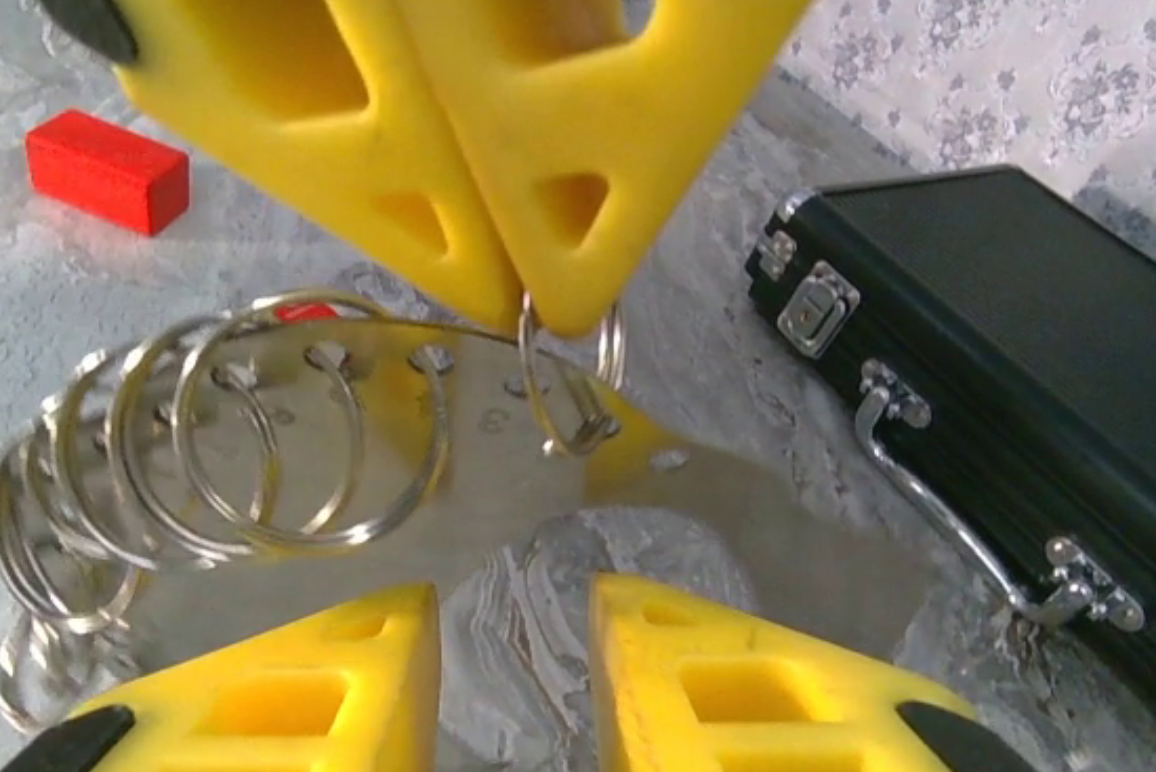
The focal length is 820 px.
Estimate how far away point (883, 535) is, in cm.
32.8
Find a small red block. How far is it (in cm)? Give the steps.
Pixel: (110, 171)
Opposite edges: (90, 214), (123, 129)
Apparent size = √((123 - 90)² + (214 - 129)²) = 91 px
Physical size ≈ 3.9 cm
Distance = focal length · physical size / apparent size = 820 · 3.9 / 91 = 35.1 cm
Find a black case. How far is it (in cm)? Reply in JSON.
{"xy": [993, 337], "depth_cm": 32.7}
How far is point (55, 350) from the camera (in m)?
0.298
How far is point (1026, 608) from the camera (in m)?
0.307
